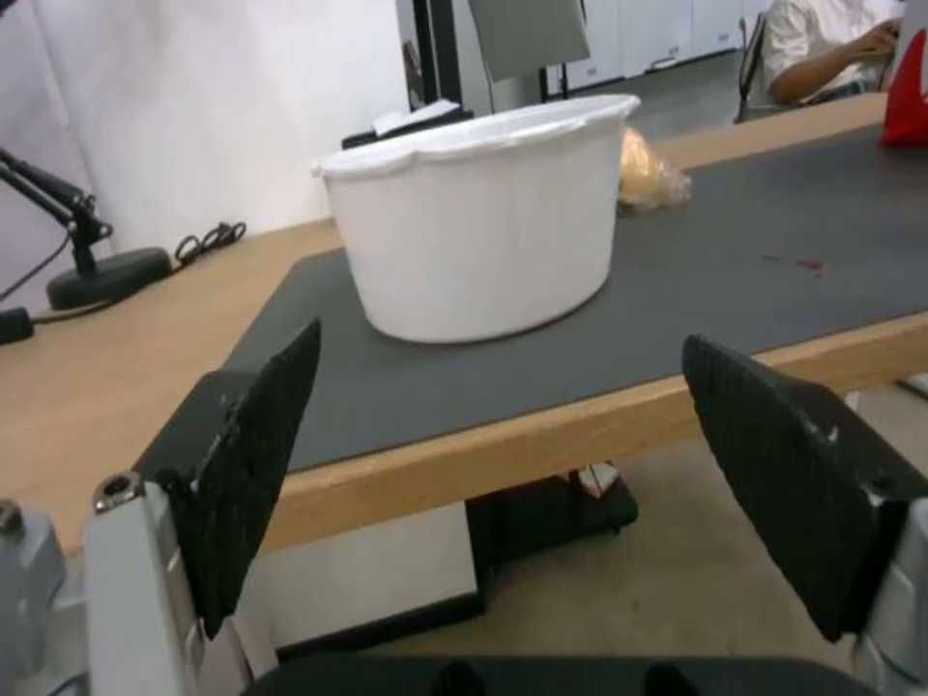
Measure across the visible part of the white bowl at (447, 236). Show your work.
True size ≈ 17.8 cm
Edges: (349, 259), (616, 197)
Apparent size = √((616 - 349)² + (259 - 197)²) = 274 px
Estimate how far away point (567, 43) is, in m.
1.757
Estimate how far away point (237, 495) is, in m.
0.090
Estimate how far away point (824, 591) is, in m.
0.080
